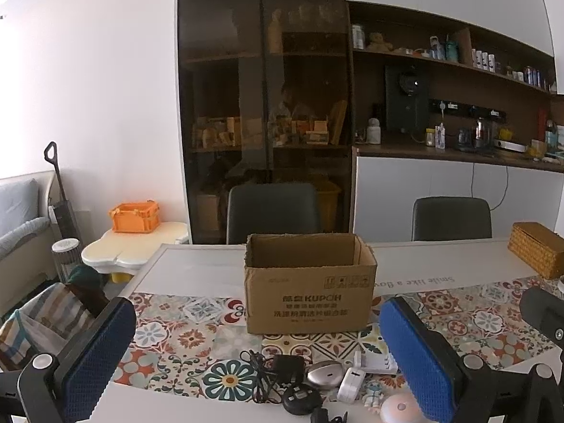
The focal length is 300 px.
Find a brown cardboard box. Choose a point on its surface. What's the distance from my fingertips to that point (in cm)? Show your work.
Where the fingertips would meet: at (257, 292), depth ≈ 13.1 cm
Brown cardboard box: at (304, 284), depth ≈ 48.6 cm
Forward = object depth − fingertip depth = 48.6 − 13.1 = 35.5 cm
Right of the fingertips ≈ 8.0 cm
Down from the fingertips ≈ 8.2 cm
Straight-line distance = √(forward² + right² + down²) = √(35.5² + 8.0² + 8.2²) = 37.3 cm
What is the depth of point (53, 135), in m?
1.818
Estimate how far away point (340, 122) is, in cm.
135.6
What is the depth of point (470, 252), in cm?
78.3
